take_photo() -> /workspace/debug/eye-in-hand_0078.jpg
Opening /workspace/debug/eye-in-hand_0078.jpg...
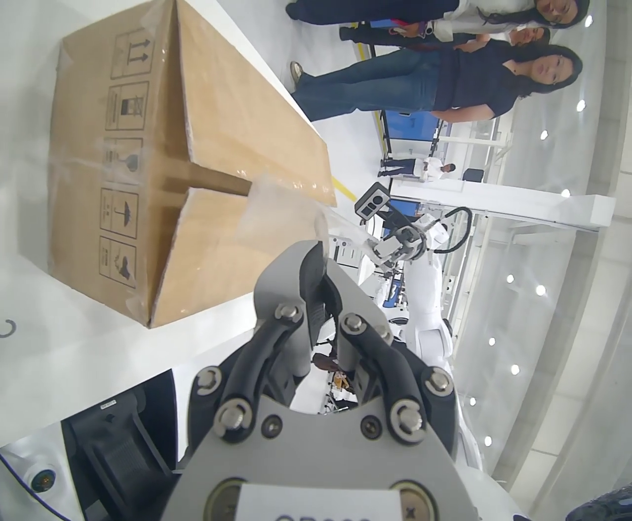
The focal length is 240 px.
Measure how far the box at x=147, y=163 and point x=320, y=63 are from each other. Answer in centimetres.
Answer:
230.3 centimetres
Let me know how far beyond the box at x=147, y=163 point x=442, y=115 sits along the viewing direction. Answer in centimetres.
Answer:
121.4 centimetres
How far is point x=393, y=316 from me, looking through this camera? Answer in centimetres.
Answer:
217.3 centimetres
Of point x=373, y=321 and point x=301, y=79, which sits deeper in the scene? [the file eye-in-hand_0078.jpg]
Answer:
point x=301, y=79
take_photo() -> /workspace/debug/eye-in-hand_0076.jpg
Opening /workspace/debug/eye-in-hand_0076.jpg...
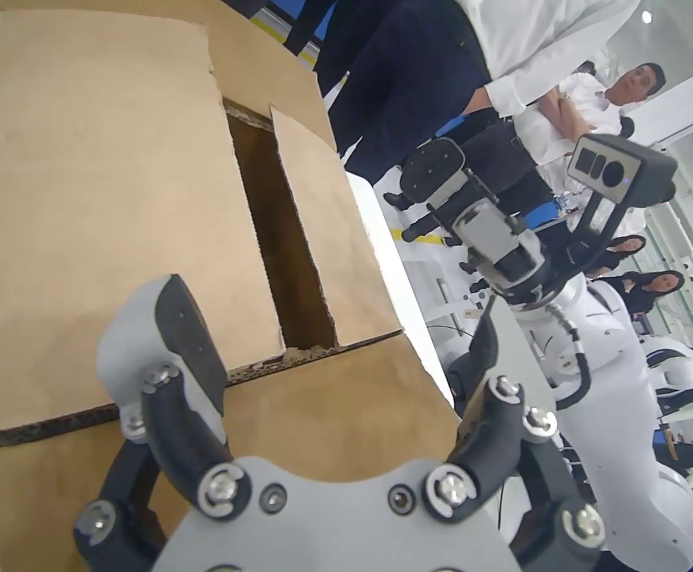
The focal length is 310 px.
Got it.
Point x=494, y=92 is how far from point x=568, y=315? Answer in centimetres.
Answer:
85.6 centimetres
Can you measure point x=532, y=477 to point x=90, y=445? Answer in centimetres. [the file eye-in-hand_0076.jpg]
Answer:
15.1 centimetres
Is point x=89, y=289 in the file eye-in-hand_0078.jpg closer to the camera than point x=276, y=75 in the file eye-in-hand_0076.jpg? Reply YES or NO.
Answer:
YES
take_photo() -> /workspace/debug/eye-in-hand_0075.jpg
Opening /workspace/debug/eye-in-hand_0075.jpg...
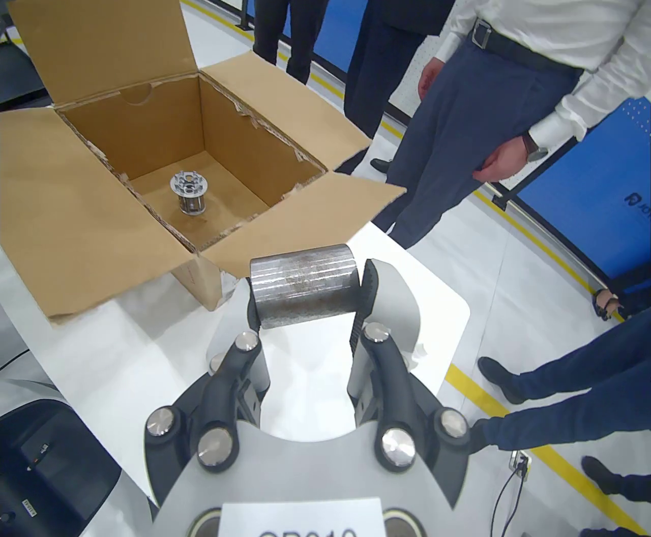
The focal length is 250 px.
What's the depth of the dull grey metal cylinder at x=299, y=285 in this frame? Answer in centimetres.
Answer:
11.3 centimetres
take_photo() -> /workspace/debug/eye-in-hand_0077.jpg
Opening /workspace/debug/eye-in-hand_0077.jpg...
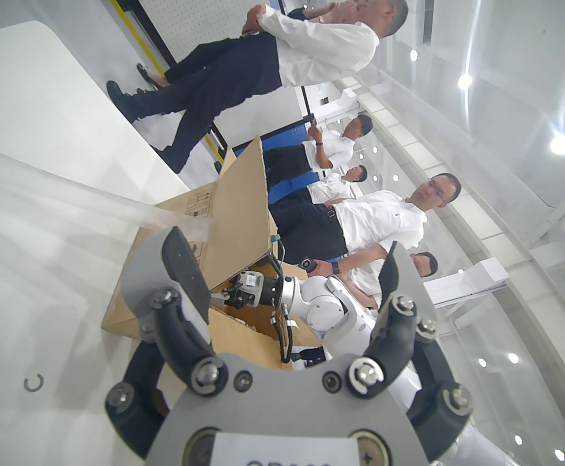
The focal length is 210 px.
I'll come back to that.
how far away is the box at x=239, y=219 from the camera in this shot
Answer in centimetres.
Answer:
25.9 centimetres
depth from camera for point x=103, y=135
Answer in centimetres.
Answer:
36.3 centimetres
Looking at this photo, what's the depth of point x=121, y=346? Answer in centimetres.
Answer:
28.8 centimetres
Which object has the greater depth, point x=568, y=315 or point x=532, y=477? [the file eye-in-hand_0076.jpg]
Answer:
point x=568, y=315
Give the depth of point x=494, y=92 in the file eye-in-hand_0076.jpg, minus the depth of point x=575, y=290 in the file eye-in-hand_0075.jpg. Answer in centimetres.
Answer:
-81.9 centimetres
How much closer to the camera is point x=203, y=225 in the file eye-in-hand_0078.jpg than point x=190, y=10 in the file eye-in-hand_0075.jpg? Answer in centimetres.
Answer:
193.6 centimetres
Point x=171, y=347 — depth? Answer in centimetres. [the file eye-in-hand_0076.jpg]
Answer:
8.1 centimetres
